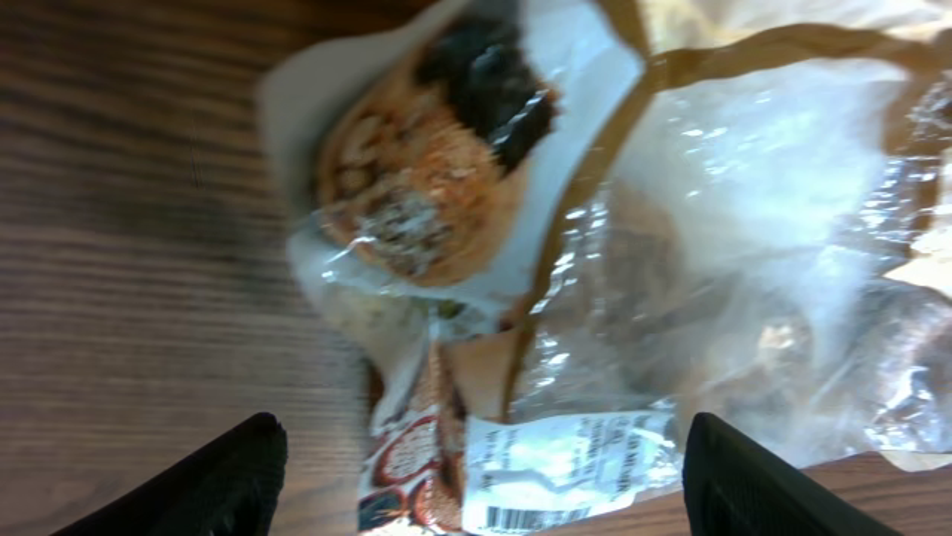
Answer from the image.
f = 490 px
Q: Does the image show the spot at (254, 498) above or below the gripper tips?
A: Below.
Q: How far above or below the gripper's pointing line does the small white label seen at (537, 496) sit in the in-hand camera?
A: 1.9 centimetres down.
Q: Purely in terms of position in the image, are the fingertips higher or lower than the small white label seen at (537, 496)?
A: Higher.
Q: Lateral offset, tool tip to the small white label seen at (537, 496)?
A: 1.4 centimetres to the right.
